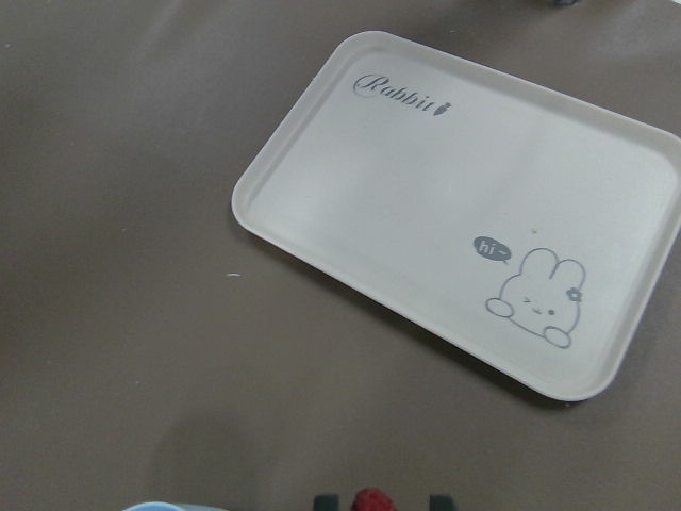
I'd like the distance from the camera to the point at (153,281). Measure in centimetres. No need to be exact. approximately 40 cm
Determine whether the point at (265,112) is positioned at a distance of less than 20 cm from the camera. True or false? false
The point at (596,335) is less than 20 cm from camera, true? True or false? false
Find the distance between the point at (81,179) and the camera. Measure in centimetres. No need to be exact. approximately 45 cm
